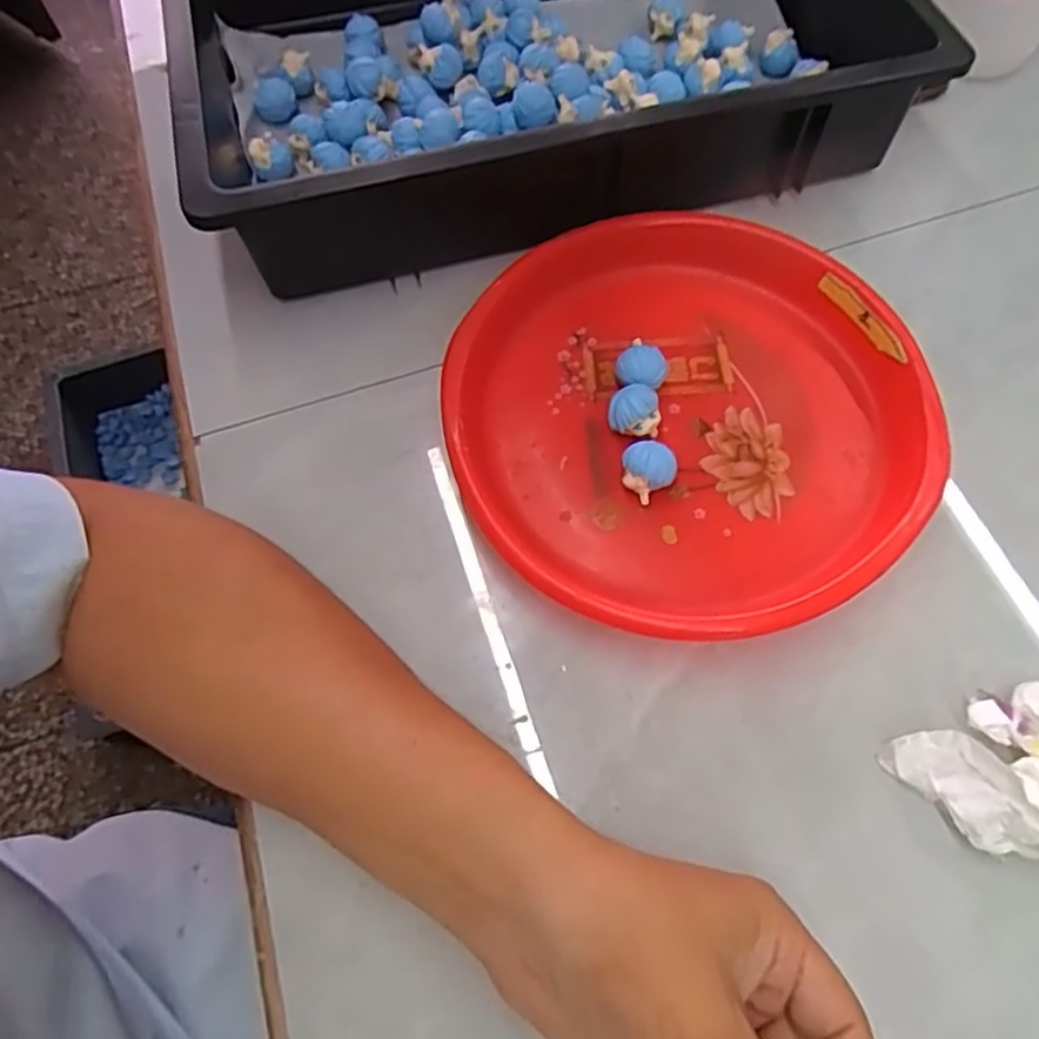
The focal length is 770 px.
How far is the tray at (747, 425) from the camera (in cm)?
41.8
